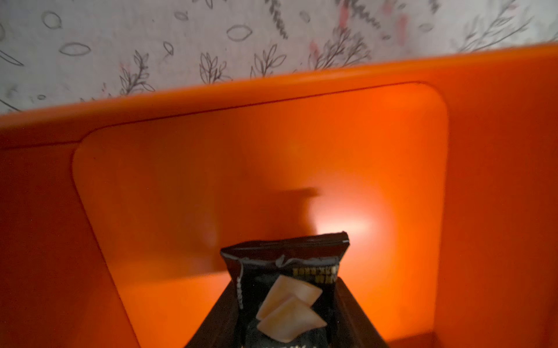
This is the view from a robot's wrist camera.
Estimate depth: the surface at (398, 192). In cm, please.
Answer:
Approximately 10.6cm
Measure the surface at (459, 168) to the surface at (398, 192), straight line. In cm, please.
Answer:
Approximately 3.1cm
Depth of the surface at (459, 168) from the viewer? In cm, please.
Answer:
Approximately 9.9cm
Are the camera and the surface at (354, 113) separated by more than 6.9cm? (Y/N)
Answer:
Y
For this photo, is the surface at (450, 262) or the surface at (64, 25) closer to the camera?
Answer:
The surface at (64, 25)
